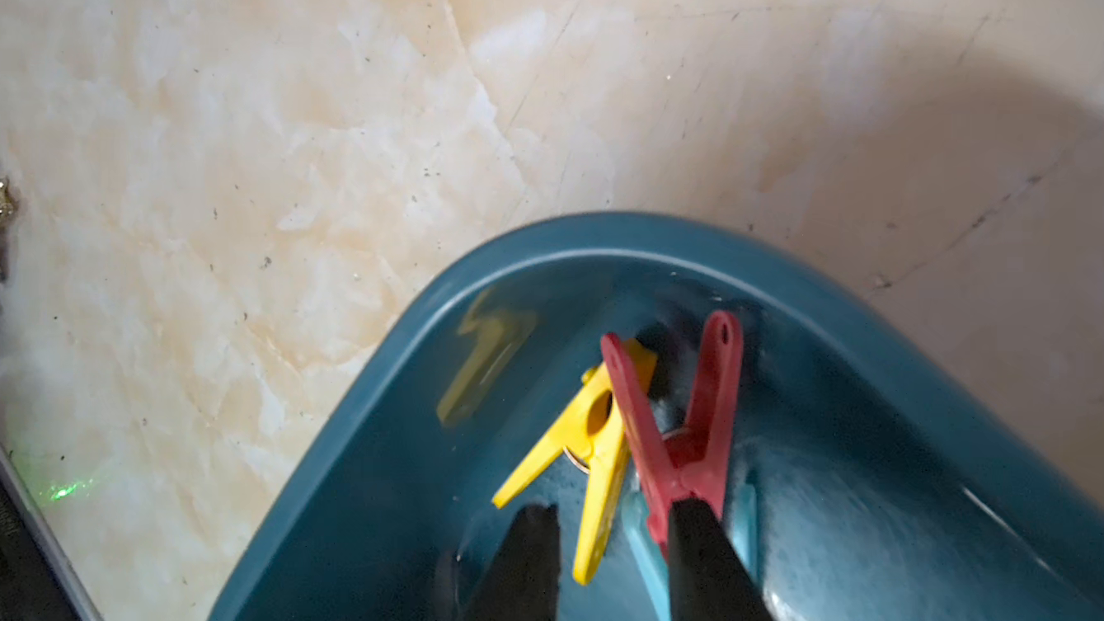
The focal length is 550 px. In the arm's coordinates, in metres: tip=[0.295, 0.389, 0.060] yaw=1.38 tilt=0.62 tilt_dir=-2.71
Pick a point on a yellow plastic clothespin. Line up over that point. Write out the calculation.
Yellow plastic clothespin: at (587, 430)
Going straight down, the gripper lands at: (642, 503)
Gap right in the picture: about -0.018 m
Gap up in the picture: about 0.008 m
Picture right, in the arm's axes = (cos(yaw), sin(yaw)) = (cos(1.38), sin(1.38)) = (0.190, 0.982)
Picture up, in the arm's axes = (-sin(yaw), cos(yaw)) = (-0.982, 0.190)
Move = gap right * picture right + gap up * picture up = -0.018 * (0.190, 0.982) + 0.008 * (-0.982, 0.190) = (-0.011, -0.016) m
Goal = tip + move = (0.295, 0.389) + (-0.011, -0.016) = (0.284, 0.373) m
Distance to move = sqrt((-0.011)^2 + (-0.016)^2) = 0.019 m
Lined up before moving (within 0.02 m)? 0.019 < 0.02, so yes
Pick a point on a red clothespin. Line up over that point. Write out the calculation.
Red clothespin: at (680, 463)
Going straight down, the gripper lands at: (642, 503)
Gap right in the picture: about 0.007 m
Gap up in the picture: about 0.007 m
Picture right, in the arm's axes = (cos(yaw), sin(yaw)) = (cos(1.38), sin(1.38)) = (0.190, 0.982)
Picture up, in the arm's axes = (-sin(yaw), cos(yaw)) = (-0.982, 0.190)
Move = gap right * picture right + gap up * picture up = 0.007 * (0.190, 0.982) + 0.007 * (-0.982, 0.190) = (-0.006, 0.008) m
Goal = tip + move = (0.295, 0.389) + (-0.006, 0.008) = (0.289, 0.397) m
Distance to move = sqrt((-0.006)^2 + 0.008^2) = 0.010 m
Lined up before moving (within 0.02 m)? 0.010 < 0.02, so yes
